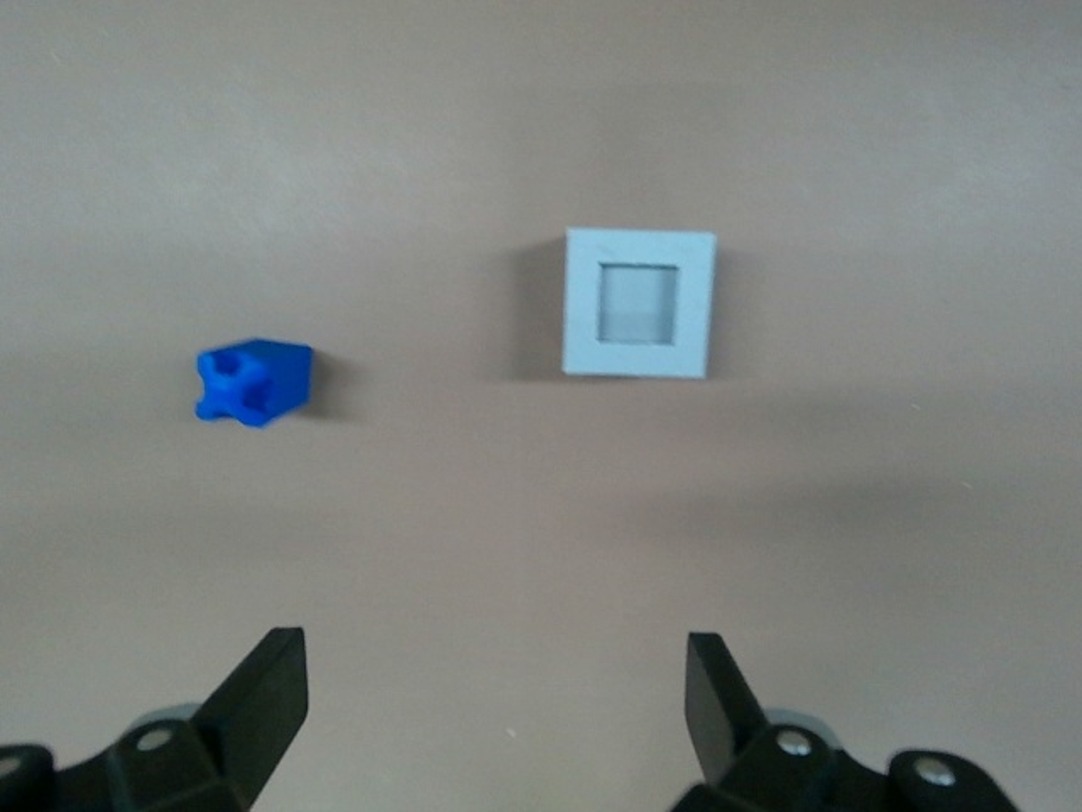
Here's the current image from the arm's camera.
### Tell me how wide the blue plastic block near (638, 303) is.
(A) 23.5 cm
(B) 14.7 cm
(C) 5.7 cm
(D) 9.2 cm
D

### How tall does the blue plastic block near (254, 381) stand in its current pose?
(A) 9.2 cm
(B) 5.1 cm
A

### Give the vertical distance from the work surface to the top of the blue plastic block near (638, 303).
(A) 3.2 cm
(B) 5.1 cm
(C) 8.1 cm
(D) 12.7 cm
C

